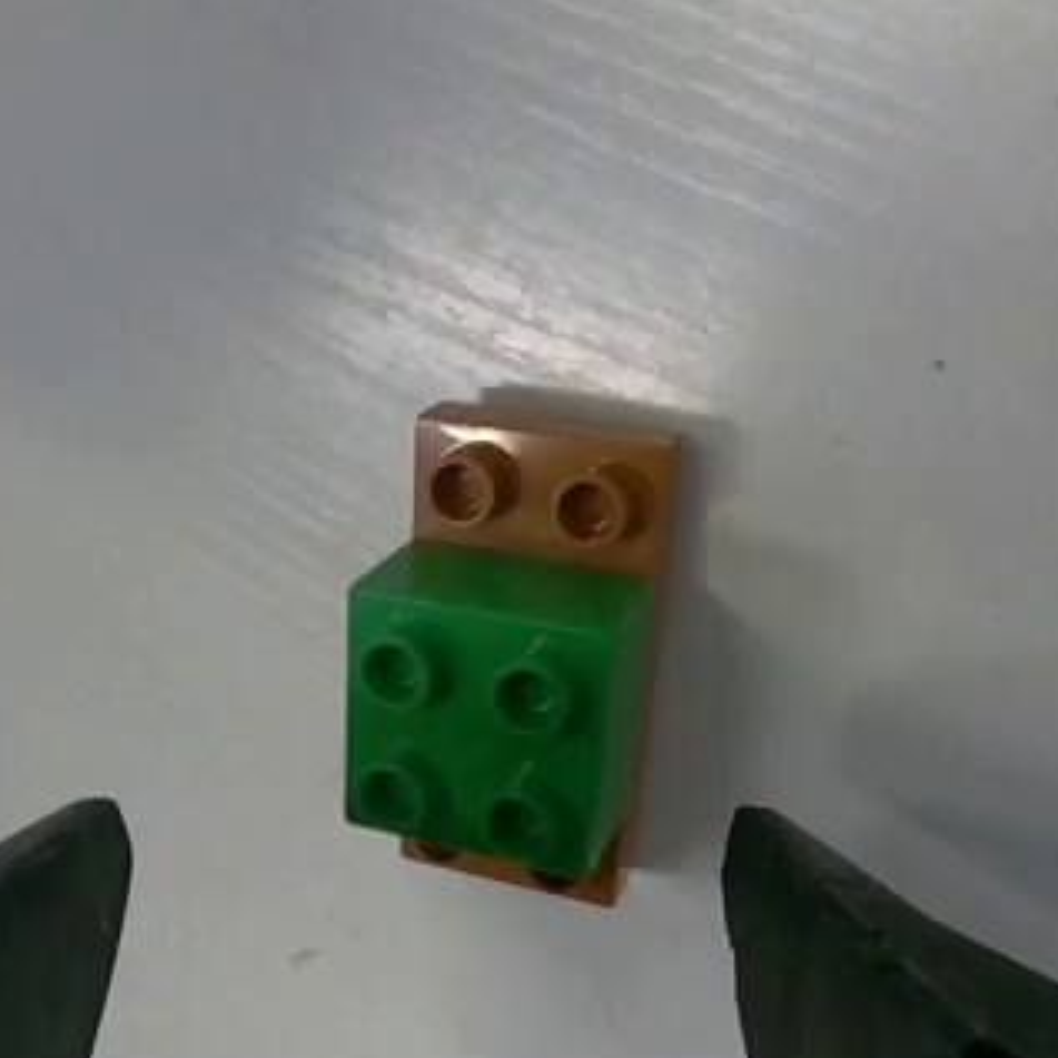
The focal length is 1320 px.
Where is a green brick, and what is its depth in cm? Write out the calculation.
Position in the image: (495, 682)
Edge pixels: (462, 850), (514, 558)
Span in pixels = √((514 − 462)² + (850 − 558)²) = 297 px
Physical span ≈ 3.7 cm
Distance = focal length × physical span / span in pixels = 1320 × 3.7 / 297 = 16.4 cm
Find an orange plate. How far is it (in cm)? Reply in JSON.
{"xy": [525, 482], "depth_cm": 16.3}
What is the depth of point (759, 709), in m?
0.167
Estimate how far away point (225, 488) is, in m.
0.192
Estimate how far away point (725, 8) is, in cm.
14.0
